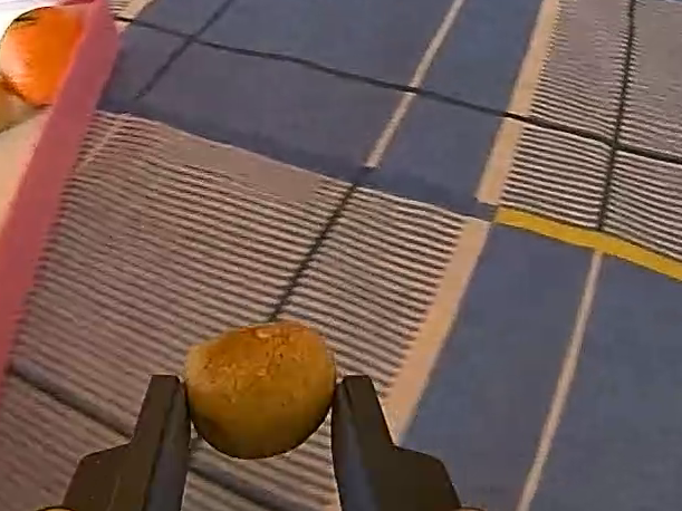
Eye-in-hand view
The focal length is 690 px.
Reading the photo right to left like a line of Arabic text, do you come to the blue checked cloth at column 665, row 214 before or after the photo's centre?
before
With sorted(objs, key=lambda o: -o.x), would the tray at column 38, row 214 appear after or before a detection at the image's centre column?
after
